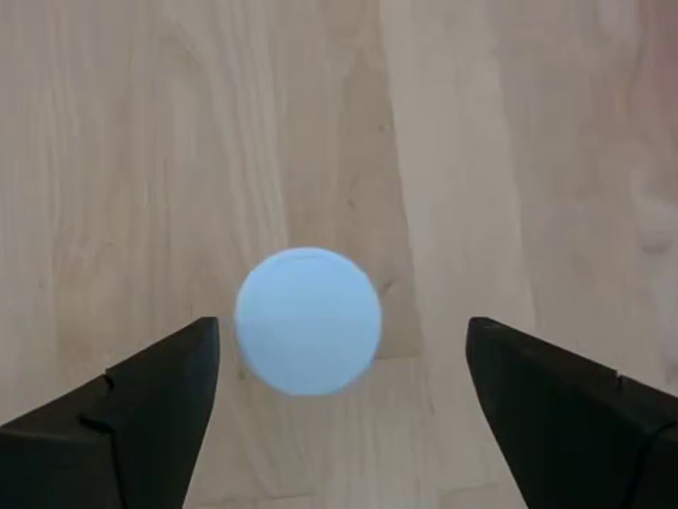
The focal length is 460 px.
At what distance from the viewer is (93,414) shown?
0.191ft

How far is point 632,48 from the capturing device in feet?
0.677

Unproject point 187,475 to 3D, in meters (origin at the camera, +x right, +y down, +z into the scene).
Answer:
(-0.029, 0.042, 0.085)

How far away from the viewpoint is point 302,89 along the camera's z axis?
189 millimetres

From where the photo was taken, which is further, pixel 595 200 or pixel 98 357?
pixel 595 200

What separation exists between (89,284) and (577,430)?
16.4 centimetres

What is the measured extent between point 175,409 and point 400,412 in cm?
11.6

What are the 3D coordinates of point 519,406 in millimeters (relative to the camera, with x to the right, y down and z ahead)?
(33, 28, 88)

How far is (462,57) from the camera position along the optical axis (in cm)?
19.8

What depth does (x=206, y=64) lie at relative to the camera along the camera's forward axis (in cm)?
18.6

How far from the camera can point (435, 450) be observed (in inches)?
6.89

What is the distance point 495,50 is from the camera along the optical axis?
7.87 inches

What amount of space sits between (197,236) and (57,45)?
101mm

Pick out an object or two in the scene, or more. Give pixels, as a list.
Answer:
- cap [308, 321]

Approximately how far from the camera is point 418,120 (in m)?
0.192

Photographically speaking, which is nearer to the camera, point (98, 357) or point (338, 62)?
point (98, 357)

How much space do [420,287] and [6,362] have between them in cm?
16.1
